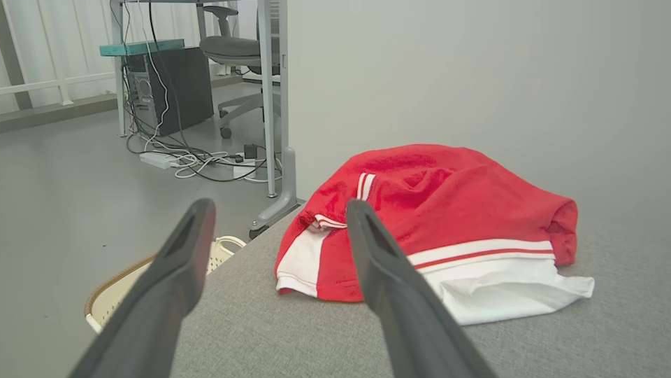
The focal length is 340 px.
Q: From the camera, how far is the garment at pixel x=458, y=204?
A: 33.4 centimeters
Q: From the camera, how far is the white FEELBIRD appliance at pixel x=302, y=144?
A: I don't see the white FEELBIRD appliance anywhere in the frame.
